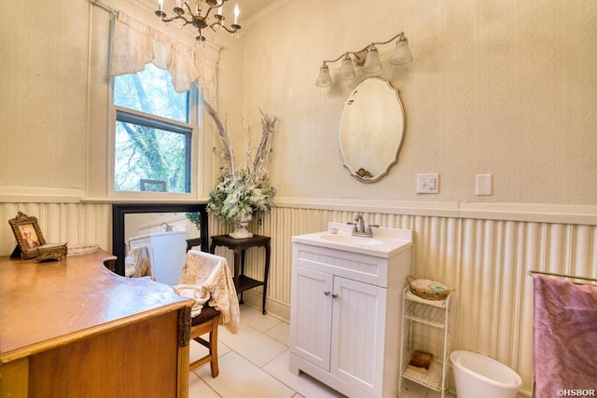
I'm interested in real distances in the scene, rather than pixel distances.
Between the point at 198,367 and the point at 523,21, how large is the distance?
288cm

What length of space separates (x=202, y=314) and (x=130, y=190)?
4.25 ft

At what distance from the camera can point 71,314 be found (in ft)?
2.76

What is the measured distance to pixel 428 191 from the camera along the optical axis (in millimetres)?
1738

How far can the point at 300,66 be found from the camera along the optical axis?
97.0 inches

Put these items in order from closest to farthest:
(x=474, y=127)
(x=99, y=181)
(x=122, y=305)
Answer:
(x=122, y=305)
(x=474, y=127)
(x=99, y=181)

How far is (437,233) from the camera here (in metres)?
1.71

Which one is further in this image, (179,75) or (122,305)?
(179,75)

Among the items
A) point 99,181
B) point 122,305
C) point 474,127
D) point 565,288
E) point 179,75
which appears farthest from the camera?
point 179,75

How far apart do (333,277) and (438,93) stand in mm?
1403

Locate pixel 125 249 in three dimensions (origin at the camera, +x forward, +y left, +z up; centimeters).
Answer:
(209, 143, -42)

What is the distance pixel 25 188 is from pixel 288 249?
1970 millimetres

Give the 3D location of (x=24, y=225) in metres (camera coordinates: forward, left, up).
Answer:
(1.54, 1.66, -0.16)

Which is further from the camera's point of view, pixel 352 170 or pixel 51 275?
pixel 352 170

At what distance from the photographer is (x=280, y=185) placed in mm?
2637

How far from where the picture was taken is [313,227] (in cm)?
234

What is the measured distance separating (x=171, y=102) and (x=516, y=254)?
2.97 metres

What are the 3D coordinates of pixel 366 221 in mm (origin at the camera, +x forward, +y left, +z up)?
(2016, -537, -178)

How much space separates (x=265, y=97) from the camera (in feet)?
9.11

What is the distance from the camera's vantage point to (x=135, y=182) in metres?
2.21

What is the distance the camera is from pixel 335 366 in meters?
1.57

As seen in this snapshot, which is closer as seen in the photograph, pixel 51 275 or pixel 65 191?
pixel 51 275

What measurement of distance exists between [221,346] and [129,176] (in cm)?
162
